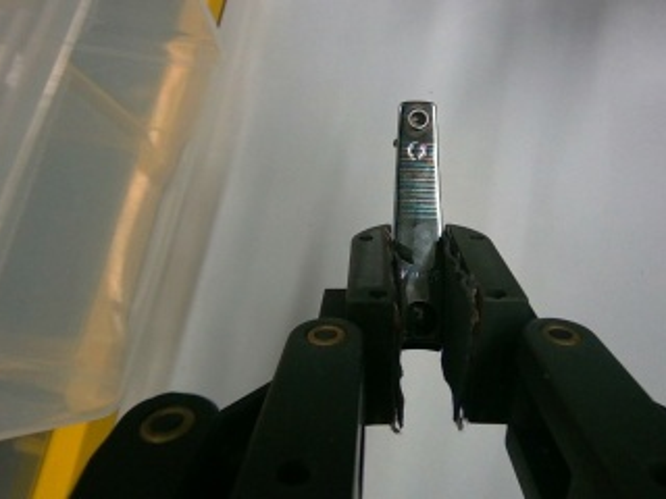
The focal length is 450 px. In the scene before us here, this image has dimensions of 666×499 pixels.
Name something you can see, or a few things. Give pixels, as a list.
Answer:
- clear drawer (48,196)

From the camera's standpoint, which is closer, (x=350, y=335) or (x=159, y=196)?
(x=350, y=335)

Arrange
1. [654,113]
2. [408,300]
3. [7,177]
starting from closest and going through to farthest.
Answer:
1. [408,300]
2. [7,177]
3. [654,113]

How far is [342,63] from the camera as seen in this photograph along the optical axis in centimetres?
27.3

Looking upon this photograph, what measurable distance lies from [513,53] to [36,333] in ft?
0.931

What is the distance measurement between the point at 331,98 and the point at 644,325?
210 millimetres

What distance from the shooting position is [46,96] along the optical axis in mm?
179

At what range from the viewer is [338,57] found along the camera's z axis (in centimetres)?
27.4

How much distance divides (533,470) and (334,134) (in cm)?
22.4

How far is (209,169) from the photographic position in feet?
0.887

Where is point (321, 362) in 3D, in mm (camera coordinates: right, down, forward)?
(-2, 17, 67)

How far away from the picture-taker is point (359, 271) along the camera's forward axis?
89 millimetres

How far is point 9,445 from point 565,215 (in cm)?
28.1

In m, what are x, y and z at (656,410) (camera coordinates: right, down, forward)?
(0.040, 0.020, 0.052)

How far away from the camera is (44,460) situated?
0.220 metres

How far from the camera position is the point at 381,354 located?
79mm

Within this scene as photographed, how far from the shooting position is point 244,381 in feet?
0.784

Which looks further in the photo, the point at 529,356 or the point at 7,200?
the point at 7,200
